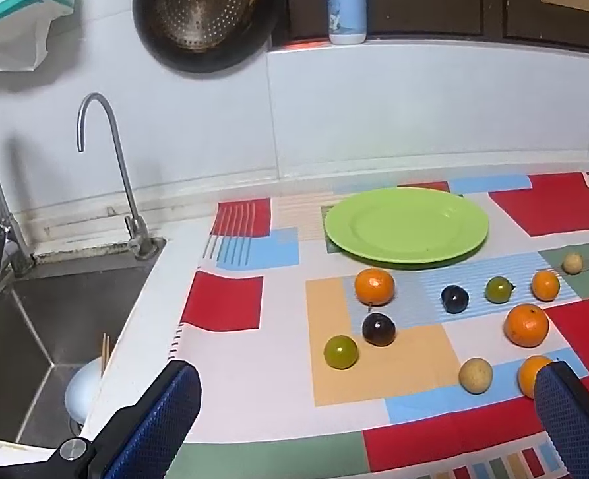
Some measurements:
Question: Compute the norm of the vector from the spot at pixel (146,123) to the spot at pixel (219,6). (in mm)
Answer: 221mm

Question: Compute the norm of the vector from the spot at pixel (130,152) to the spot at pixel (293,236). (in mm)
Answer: 317mm

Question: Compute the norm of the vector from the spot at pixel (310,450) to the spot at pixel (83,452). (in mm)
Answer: 230mm

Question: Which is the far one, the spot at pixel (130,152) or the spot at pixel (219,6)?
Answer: the spot at pixel (130,152)

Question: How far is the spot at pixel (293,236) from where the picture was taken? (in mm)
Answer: 557mm

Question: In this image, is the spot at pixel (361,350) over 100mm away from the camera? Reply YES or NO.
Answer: YES

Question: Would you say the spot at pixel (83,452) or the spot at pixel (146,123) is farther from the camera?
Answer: the spot at pixel (146,123)

